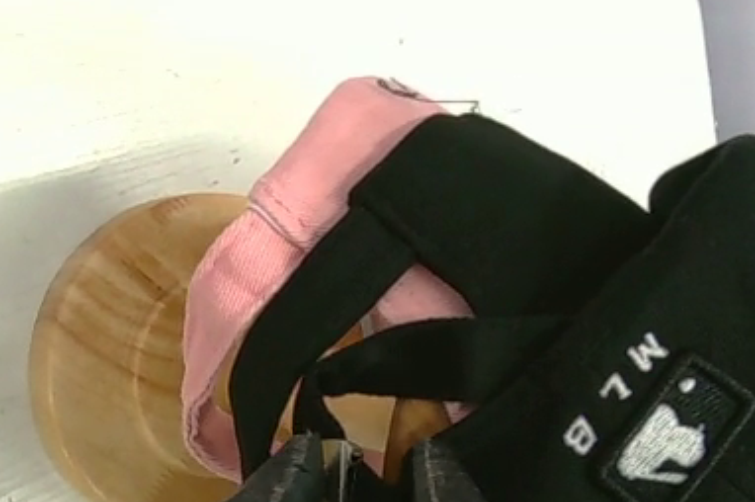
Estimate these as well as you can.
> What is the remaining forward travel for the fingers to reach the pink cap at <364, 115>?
2.7 inches
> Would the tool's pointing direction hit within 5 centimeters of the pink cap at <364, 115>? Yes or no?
yes
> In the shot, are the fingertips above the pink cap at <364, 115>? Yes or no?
no
